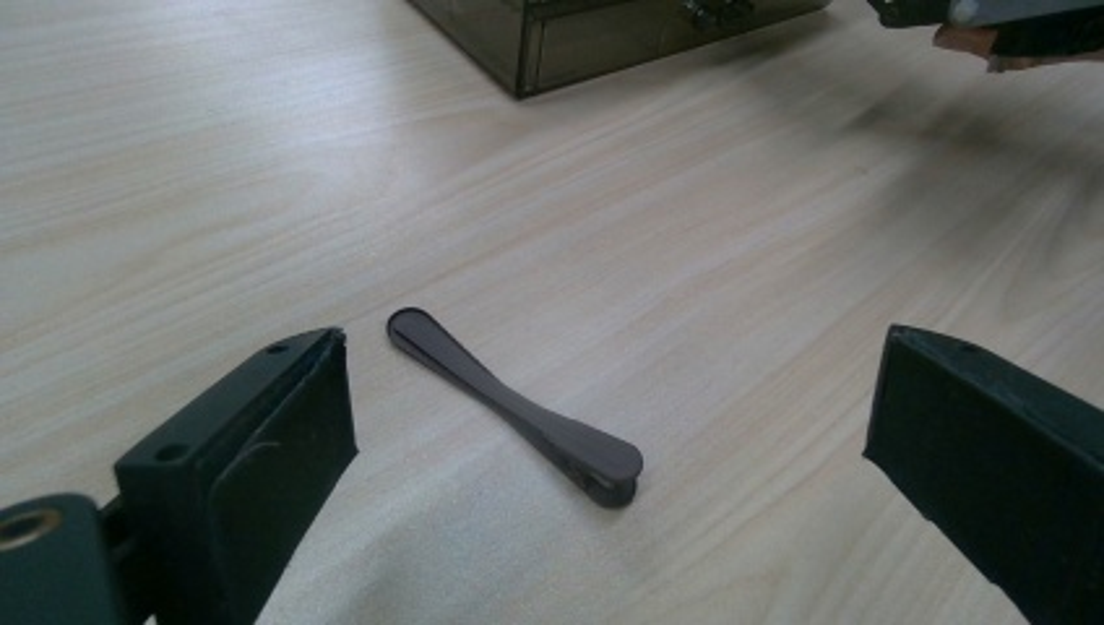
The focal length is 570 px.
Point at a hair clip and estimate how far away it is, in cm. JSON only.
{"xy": [514, 404], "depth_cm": 15.1}
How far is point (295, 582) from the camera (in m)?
0.12
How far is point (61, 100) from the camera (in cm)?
19.3
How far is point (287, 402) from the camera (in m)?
0.07
